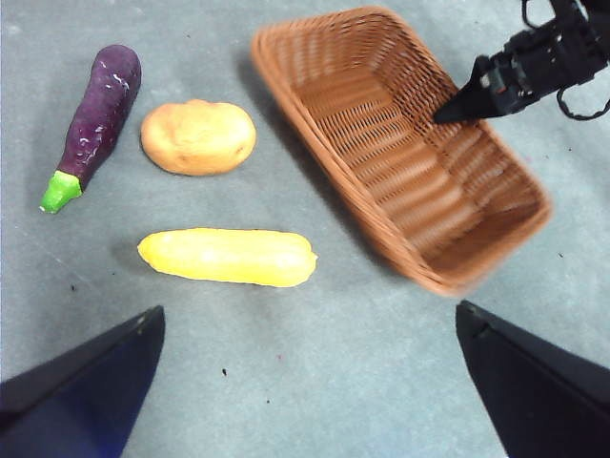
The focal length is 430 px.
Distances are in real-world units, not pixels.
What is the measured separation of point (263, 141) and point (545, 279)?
33.1 centimetres

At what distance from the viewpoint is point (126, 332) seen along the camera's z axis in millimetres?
108

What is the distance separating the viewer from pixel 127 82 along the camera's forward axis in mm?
374

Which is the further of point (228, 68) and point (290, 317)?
point (228, 68)

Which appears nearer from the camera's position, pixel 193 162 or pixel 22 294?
pixel 22 294

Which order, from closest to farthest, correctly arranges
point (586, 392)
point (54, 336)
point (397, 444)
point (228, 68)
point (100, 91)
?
1. point (586, 392)
2. point (54, 336)
3. point (397, 444)
4. point (100, 91)
5. point (228, 68)

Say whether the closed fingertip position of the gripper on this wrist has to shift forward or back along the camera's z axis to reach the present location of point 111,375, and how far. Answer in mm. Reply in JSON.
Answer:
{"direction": "back", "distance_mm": 35}

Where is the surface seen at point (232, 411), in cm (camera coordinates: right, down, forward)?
(-5.7, 12.9, 30.8)

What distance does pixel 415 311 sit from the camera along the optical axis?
395 mm

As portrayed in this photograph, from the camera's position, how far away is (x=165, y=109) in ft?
1.16

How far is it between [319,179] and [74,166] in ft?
0.70

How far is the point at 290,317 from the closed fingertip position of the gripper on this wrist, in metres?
0.23

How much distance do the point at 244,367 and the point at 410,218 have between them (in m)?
0.21

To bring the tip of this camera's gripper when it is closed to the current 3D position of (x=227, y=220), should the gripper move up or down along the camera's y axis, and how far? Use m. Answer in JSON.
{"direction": "up", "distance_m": 0.035}

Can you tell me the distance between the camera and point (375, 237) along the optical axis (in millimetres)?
348

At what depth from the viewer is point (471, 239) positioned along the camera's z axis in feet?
1.37

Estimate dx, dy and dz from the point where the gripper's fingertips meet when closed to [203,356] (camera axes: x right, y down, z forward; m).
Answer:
(-0.080, 0.066, 0.187)

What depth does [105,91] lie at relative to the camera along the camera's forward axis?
0.36 meters

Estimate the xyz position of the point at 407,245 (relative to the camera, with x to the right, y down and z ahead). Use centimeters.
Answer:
(7.6, 1.3, 34.5)

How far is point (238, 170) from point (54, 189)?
0.494 feet

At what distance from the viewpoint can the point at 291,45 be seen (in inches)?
17.59

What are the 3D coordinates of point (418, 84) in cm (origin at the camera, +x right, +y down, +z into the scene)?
(12.0, -16.4, 49.0)

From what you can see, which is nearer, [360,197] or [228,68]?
[360,197]

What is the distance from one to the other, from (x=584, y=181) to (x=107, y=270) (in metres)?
0.57

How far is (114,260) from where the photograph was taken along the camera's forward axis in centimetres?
33.2

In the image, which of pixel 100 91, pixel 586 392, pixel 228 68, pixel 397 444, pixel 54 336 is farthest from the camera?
pixel 228 68

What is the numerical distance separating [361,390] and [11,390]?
297mm
